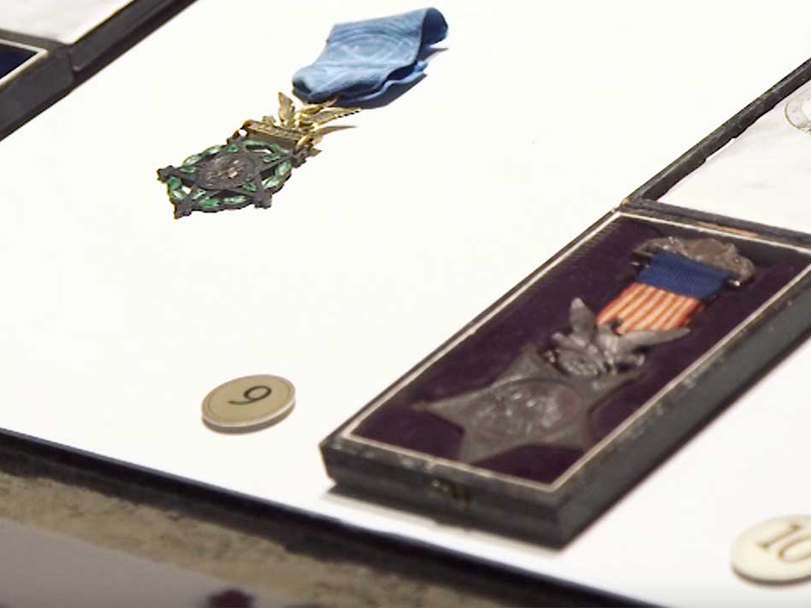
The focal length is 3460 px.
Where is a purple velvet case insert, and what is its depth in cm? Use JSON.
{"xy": [550, 317], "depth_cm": 89.2}
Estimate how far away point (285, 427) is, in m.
0.892
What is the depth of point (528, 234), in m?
0.959
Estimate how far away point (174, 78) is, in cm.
107.2
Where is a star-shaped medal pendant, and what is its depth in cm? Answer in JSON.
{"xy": [549, 388], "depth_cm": 86.0}
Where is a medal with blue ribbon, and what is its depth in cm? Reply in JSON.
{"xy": [310, 114], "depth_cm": 103.5}
